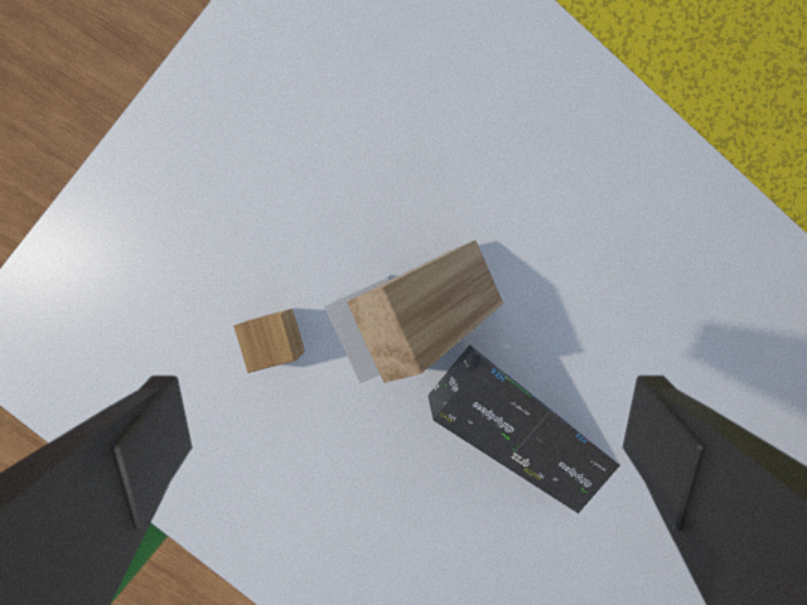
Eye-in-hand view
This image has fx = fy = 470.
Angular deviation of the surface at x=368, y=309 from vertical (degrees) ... 53
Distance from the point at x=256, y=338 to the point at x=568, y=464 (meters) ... 0.21
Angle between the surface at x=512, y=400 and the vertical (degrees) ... 69
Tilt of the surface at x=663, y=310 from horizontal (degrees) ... 0
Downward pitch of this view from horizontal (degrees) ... 85
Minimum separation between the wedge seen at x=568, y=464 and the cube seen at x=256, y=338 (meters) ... 0.08
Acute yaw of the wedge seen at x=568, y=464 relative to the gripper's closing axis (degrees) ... 39
